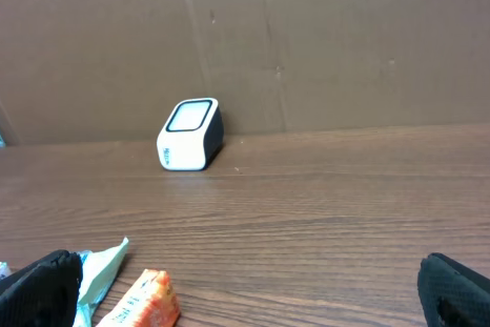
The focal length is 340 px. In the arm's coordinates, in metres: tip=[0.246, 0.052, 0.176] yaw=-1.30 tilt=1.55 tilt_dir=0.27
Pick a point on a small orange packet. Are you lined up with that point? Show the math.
Small orange packet: pixel (144, 314)
Spot straight below the gripper: below the image
Error right in the image ≈ -0.114 m
Error up in the image ≈ 0.113 m
Image right, in the arm's axes = (cos(yaw), sin(yaw)) = (cos(-1.30), sin(-1.30)) = (0.267, -0.964)
Image up, in the arm's axes = (-sin(yaw), cos(yaw)) = (0.964, 0.267)
Move = error right * image right + error up * image up = -0.114 * (0.267, -0.964) + 0.113 * (0.964, 0.267) = (0.078, 0.140) m
Target = tip + move = (0.246, 0.052) + (0.078, 0.140) = (0.324, 0.192) m
Distance to move = sqrt(0.078^2 + 0.140^2) = 0.160 m
Lined up (within 0.02 m)? 0.160 >= 0.02, so no
